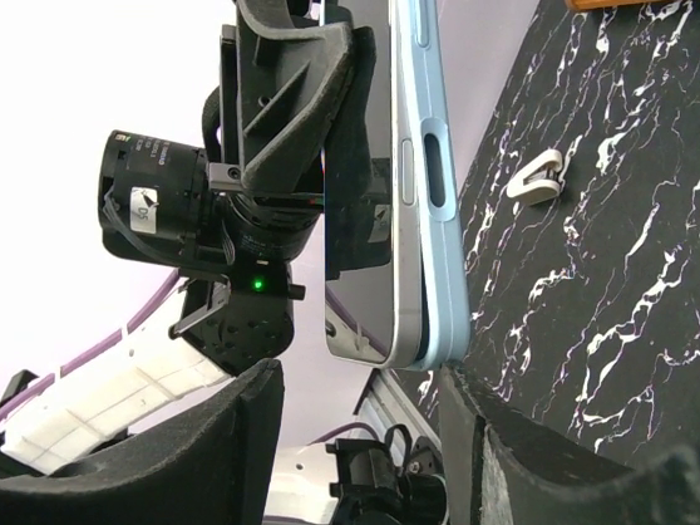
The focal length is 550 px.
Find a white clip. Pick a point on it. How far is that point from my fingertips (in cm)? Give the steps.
Where the fingertips would meet: pixel (357, 371), depth ≈ 14.9 cm
White clip: pixel (535, 187), depth ≈ 57.8 cm
Ahead = object depth - fingertip depth = 57.8 - 14.9 = 42.9 cm
Right of the fingertips ≈ 16.6 cm
Down from the fingertips ≈ -14.4 cm
Straight-line distance = √(ahead² + right² + down²) = √(42.9² + 16.6² + (-14.4)²) = 48.2 cm
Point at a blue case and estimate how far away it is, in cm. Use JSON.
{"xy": [419, 49], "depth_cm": 14.0}
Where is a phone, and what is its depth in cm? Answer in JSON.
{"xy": [375, 302], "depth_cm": 15.4}
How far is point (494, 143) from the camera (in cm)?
72.6
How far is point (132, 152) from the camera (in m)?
0.288
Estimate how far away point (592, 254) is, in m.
0.509
